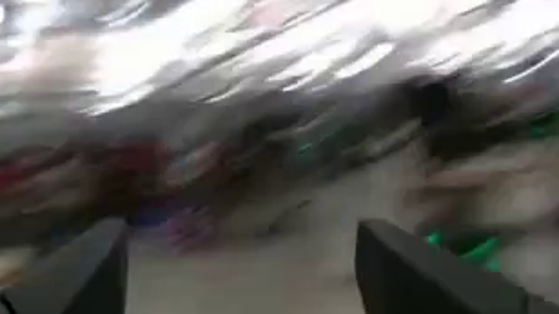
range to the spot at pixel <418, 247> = 3.8in
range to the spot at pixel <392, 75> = 180.5in
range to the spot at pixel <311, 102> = 174.1in
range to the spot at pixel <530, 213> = 133.6in
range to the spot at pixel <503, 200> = 139.8in
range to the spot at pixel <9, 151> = 149.1in
